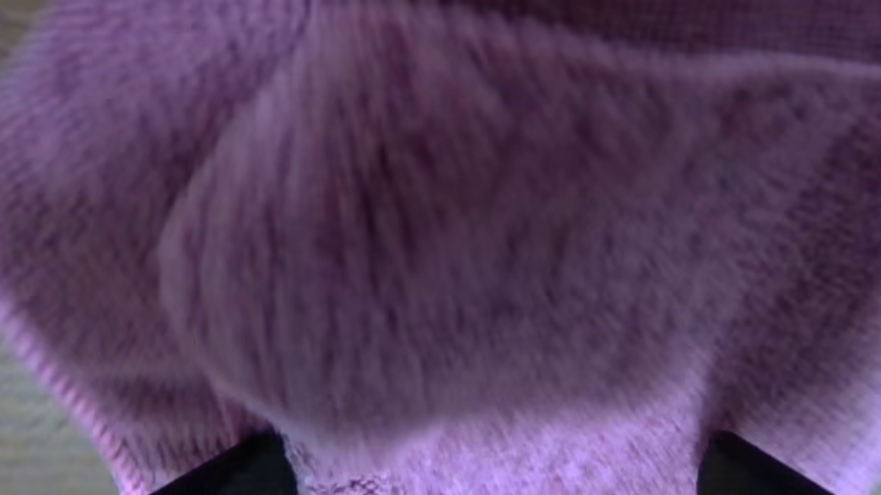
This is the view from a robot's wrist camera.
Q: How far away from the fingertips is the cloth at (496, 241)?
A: about 4.3 cm
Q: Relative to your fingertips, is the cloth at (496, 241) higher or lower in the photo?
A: higher
